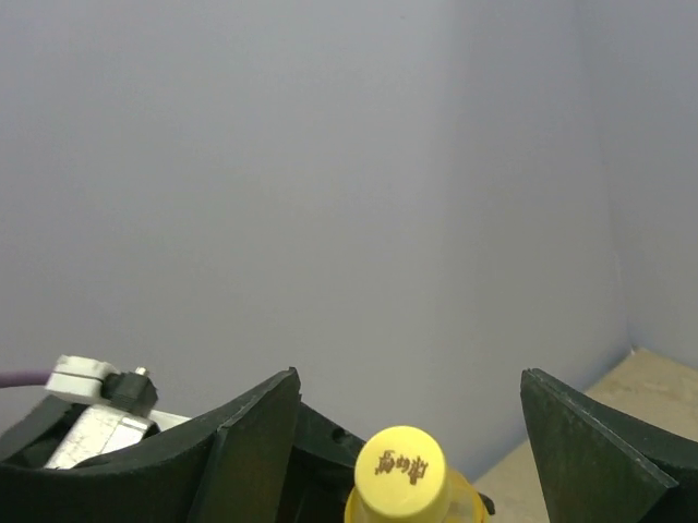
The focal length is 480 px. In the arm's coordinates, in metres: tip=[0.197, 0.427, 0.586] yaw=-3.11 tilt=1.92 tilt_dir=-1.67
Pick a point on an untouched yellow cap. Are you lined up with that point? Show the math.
Untouched yellow cap: pixel (400, 467)
Going straight down, the gripper lands at: (433, 442)
Gap right in the image ≈ -0.012 m
Gap up in the image ≈ -0.006 m
Image right, in the arm's axes = (cos(yaw), sin(yaw)) = (cos(-3.11), sin(-3.11)) = (-1.000, -0.032)
Image up, in the arm's axes = (-sin(yaw), cos(yaw)) = (0.032, -1.000)
Move = gap right × image right + gap up × image up = -0.012 × (-1.000, -0.032) + (-0.006) × (0.032, -1.000) = (0.012, 0.006) m
New position = tip + move = (0.197, 0.427) + (0.012, 0.006) = (0.209, 0.433) m
Distance to move = √(0.012² + 0.006²) = 0.013 m
Lined up (within 0.02 m)? 0.013 < 0.02, so yes
